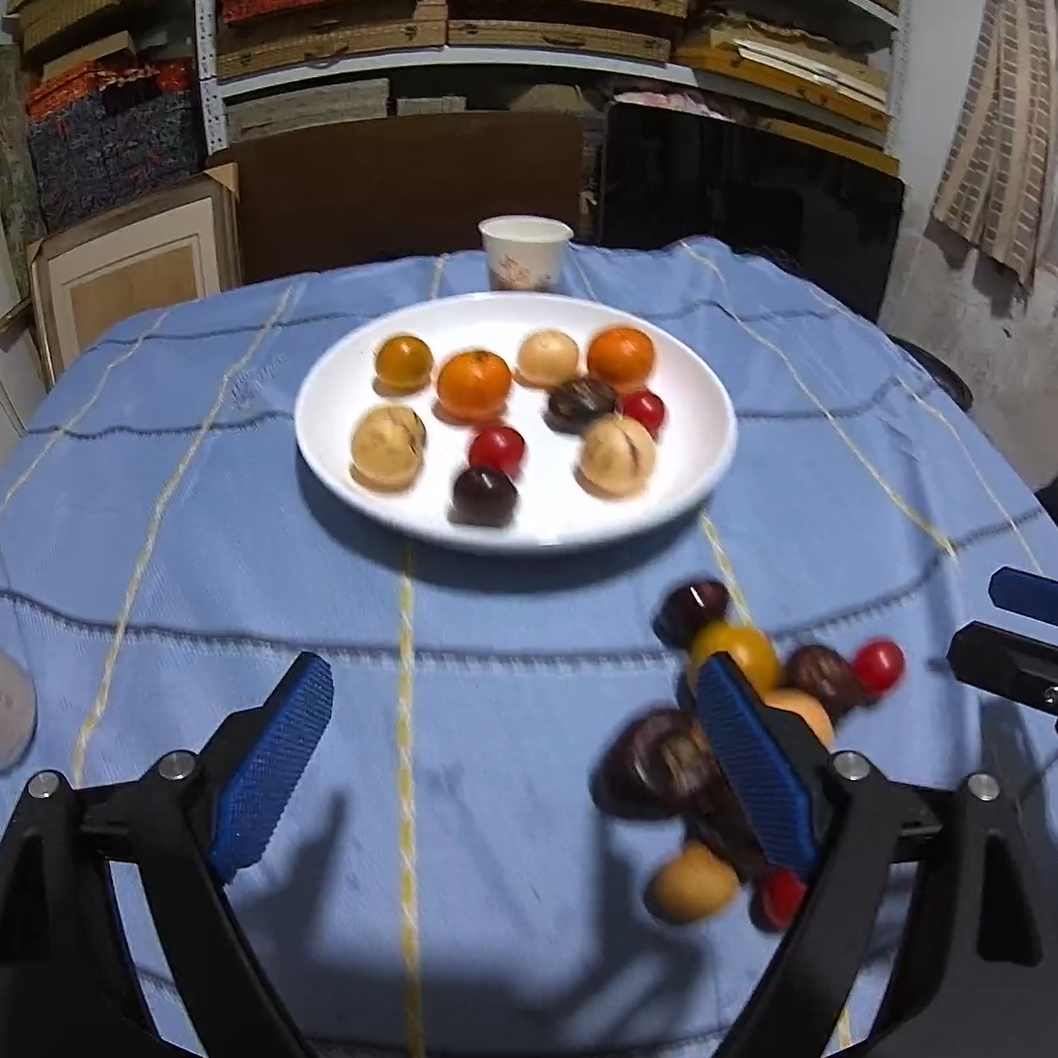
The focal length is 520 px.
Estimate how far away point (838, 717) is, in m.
0.177
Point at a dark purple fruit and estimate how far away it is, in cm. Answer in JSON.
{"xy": [485, 494], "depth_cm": 23.6}
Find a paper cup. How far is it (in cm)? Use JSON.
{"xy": [528, 249], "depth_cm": 36.0}
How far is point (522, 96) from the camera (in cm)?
97.1
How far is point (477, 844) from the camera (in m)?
0.162
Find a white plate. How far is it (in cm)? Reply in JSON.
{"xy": [556, 512], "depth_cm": 26.4}
